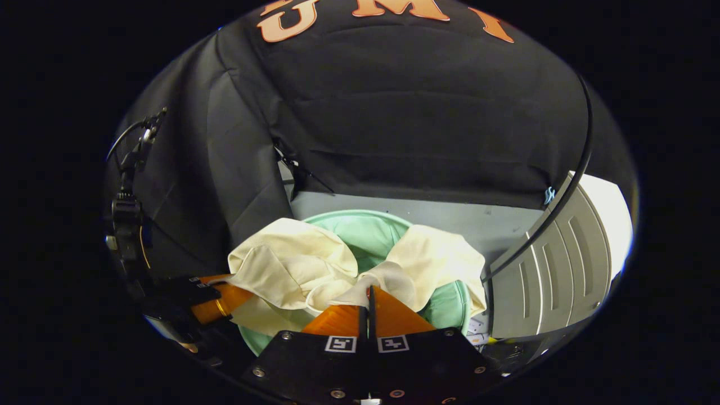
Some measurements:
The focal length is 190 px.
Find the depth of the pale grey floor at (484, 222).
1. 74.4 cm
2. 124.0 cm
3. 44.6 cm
1
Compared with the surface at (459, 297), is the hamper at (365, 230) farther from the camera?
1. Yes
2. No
1
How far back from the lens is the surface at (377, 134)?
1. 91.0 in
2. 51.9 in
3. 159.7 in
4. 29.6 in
4
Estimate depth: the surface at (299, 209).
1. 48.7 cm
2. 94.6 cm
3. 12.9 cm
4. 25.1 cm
2
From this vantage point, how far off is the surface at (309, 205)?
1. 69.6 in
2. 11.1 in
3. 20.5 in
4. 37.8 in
4
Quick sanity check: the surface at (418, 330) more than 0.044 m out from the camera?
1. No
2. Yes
2
